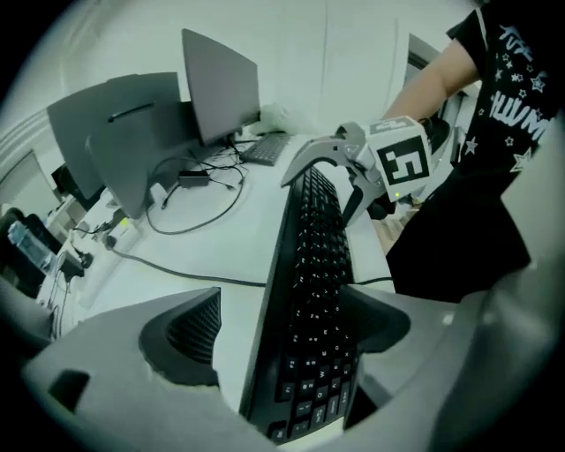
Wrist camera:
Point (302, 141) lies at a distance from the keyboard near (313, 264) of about 80.7cm.
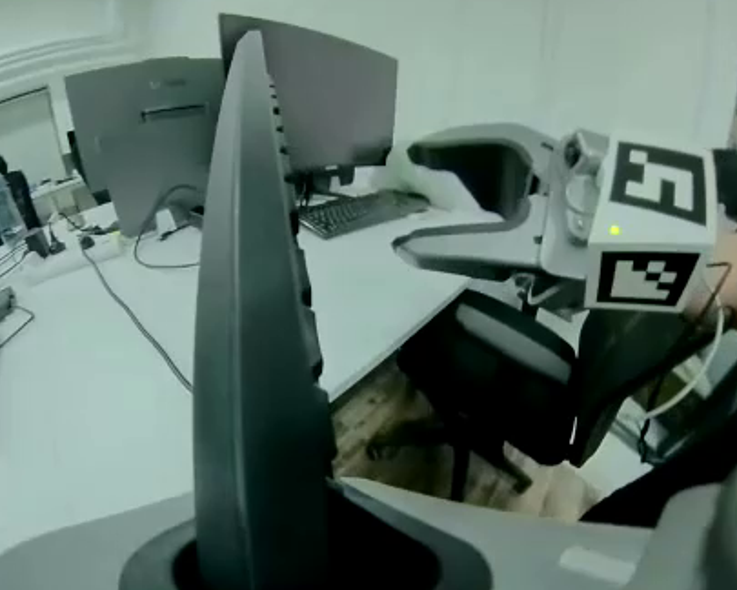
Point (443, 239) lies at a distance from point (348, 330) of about 21.1cm.
